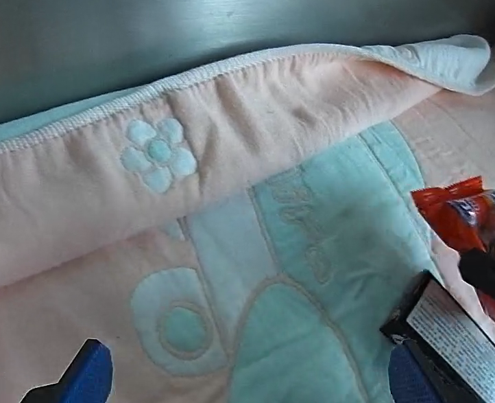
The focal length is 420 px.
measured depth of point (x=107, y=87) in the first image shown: 23 cm
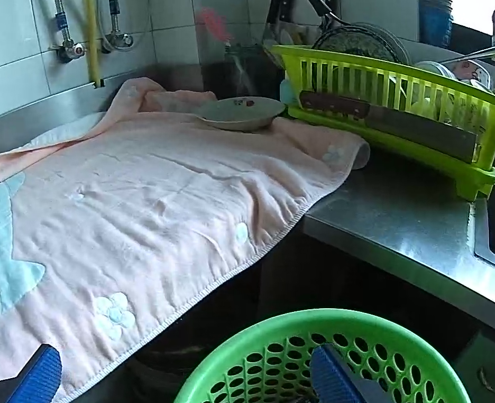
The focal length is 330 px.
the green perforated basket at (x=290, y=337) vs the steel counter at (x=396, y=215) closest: the green perforated basket
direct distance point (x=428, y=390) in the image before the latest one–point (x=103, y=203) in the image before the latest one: 16 cm
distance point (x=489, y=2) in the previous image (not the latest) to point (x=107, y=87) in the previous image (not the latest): 43 cm
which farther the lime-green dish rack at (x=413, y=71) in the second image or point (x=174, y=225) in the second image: the lime-green dish rack at (x=413, y=71) in the second image
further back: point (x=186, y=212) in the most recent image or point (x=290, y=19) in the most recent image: point (x=290, y=19) in the most recent image
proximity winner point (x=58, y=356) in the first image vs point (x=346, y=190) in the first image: point (x=58, y=356) in the first image
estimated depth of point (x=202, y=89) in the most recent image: 76 cm
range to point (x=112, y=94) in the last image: 72 cm
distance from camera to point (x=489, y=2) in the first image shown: 39 cm
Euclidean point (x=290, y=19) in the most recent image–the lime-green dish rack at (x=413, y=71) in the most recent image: 50 cm
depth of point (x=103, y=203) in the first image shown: 19 cm
